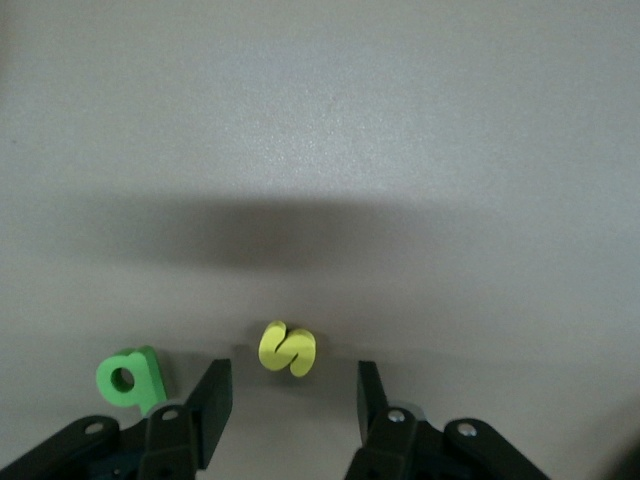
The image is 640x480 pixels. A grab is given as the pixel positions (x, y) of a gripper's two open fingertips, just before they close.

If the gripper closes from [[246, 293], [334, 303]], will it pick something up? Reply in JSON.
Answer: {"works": false, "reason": "misses"}

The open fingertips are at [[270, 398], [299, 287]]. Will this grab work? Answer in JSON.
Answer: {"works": true}

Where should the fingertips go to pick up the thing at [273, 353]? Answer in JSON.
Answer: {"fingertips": [[225, 313], [348, 376]]}

